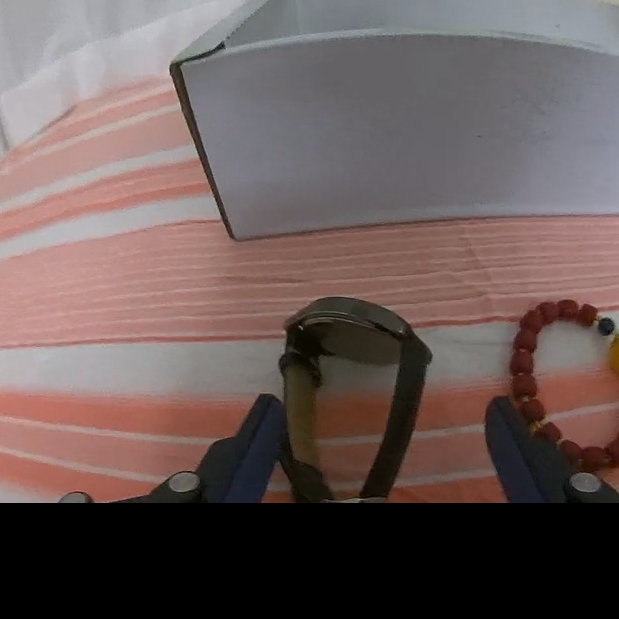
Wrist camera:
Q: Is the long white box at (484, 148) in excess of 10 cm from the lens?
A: Yes
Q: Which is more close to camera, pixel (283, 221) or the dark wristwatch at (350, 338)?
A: dark wristwatch at (350, 338)
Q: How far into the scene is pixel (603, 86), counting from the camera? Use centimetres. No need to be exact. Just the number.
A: 13
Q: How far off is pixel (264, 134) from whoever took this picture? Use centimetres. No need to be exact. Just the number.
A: 17
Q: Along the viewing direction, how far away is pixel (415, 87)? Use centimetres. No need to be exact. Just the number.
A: 15
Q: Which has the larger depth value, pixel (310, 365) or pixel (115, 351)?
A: pixel (115, 351)
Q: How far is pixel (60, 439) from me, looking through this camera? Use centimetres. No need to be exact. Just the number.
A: 14
